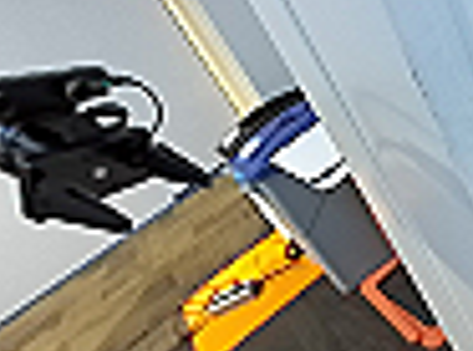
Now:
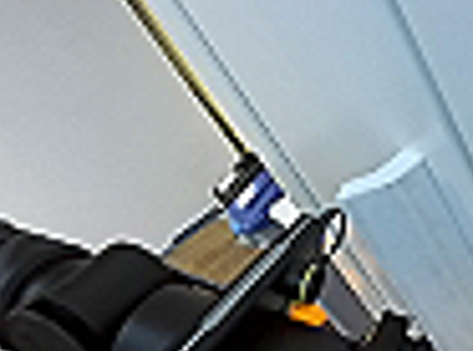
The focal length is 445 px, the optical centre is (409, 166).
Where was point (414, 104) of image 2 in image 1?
out of view
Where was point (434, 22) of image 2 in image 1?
out of view
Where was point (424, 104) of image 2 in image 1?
out of view
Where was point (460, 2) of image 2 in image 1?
out of view
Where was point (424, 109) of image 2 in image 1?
out of view
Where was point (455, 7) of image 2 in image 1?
out of view
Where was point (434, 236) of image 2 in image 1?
out of view
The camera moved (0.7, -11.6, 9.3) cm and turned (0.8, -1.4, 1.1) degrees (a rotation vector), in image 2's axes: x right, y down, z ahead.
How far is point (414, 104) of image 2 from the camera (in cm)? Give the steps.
Match in image 1: out of view, so can't triangulate
Depth ≈ 13.4 cm
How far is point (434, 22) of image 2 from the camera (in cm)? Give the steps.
Match in image 1: out of view, so can't triangulate
Depth ≈ 10.1 cm
